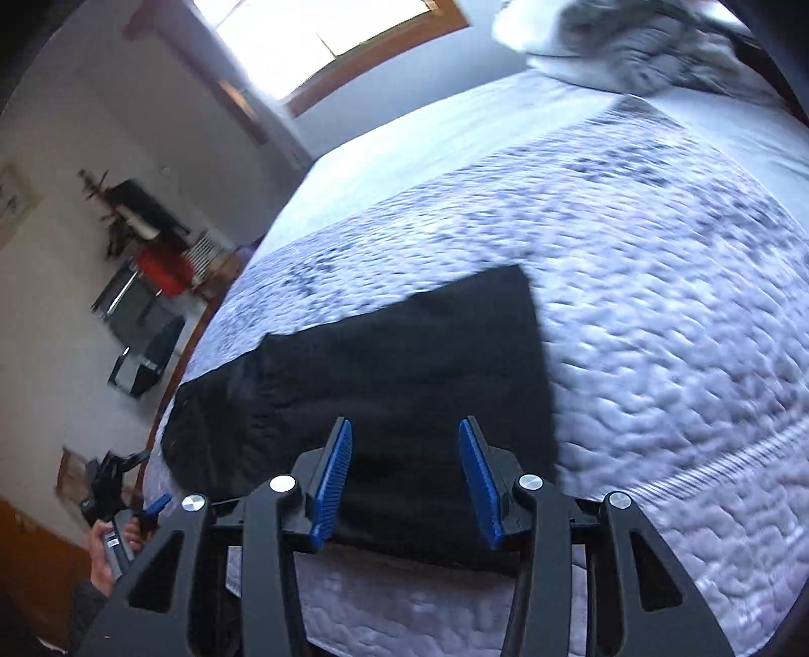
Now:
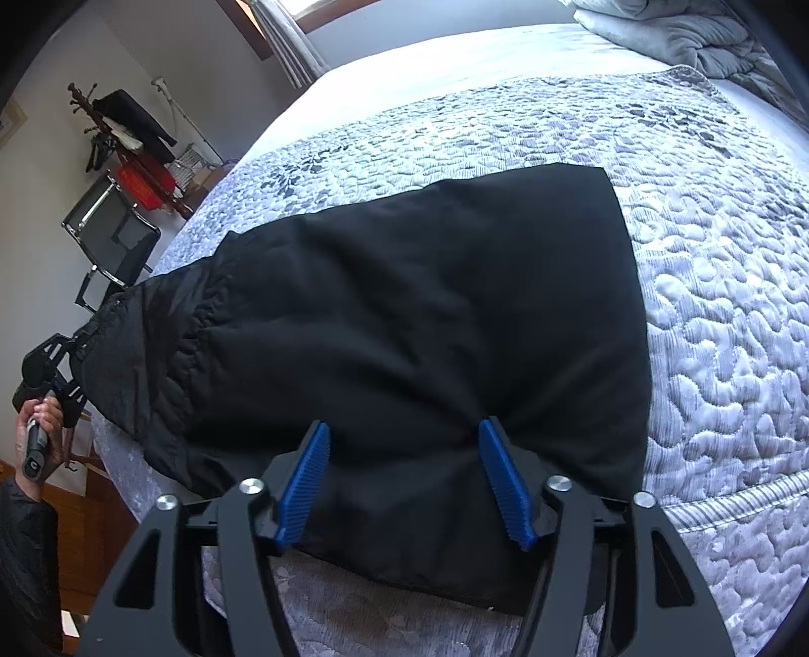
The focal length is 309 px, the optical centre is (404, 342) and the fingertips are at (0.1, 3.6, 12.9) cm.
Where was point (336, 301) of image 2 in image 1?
[359, 383]
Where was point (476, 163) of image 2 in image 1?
[451, 258]
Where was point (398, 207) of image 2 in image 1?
[391, 318]
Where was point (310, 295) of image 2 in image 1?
[343, 380]
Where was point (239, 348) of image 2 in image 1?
[297, 422]
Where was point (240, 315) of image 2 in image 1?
[295, 399]
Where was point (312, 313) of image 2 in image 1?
[343, 392]
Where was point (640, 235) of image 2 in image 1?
[569, 298]
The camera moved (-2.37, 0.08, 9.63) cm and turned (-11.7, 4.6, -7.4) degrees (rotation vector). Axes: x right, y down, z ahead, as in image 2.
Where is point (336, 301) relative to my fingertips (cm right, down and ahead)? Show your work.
Same point in image 1: (359, 383)
Lens distortion: too large to triangulate
Depth by eye ≈ 15.0 cm
Right of the camera = (x - centre x) × depth / focal length = (336 - 404) × 15.0 / 309 = -3.3 cm
Down from the camera = (y - centre y) × depth / focal length = (301 - 342) × 15.0 / 309 = -2.0 cm
From the fingertips = (right, down, depth) - fingertips = (-3.3, -2.0, 15.0) - (0.1, 3.6, 12.9) = (-3.4, -5.6, 2.1) cm
Between the fingers? no
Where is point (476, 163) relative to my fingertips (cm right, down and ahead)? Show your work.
Same point in image 1: (451, 258)
Lens distortion: too large to triangulate
Depth by eye ≈ 26.9 cm
Right of the camera ≈ 7.3 cm
Down from the camera ≈ -18.1 cm
From the fingertips = (right, down, depth) - fingertips = (7.3, -18.1, 26.9) - (0.1, 3.6, 12.9) = (7.2, -21.7, 14.0) cm
Between the fingers? no
